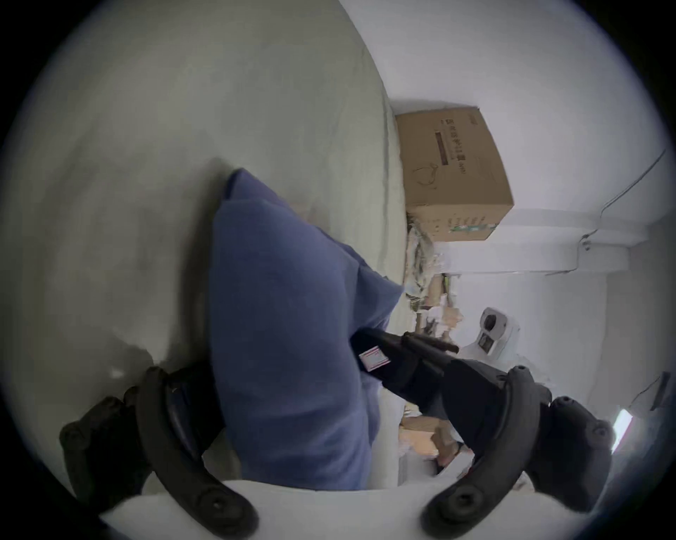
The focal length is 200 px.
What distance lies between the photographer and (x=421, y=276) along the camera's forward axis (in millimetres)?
777

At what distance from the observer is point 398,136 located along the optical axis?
81.8 cm

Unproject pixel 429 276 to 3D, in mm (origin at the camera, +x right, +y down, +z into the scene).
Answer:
(397, 24, 813)

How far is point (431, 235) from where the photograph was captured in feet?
3.481

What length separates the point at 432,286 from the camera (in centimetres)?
173.4

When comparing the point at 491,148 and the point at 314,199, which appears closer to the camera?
the point at 314,199

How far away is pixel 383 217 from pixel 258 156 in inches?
11.53

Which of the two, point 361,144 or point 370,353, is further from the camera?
point 361,144

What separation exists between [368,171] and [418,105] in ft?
3.107

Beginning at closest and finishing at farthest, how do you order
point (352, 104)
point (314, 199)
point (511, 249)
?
1. point (314, 199)
2. point (352, 104)
3. point (511, 249)

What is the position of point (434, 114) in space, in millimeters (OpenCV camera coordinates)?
(509, -827, 764)

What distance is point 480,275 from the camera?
2.823 m

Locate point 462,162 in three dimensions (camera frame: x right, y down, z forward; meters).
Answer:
(0.551, -0.483, 0.692)

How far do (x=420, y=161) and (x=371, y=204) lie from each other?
2.332ft

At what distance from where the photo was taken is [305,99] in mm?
124

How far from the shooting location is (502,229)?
228.9 centimetres

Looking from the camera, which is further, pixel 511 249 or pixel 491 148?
pixel 511 249

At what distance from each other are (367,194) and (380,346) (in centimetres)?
20.4

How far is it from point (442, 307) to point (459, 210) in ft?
6.756

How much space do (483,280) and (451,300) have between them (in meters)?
0.729

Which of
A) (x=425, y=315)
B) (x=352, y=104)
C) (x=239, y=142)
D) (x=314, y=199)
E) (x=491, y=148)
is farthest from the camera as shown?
(x=425, y=315)

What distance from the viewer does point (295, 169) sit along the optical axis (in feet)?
0.391

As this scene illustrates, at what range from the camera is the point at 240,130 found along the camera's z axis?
0.076 meters
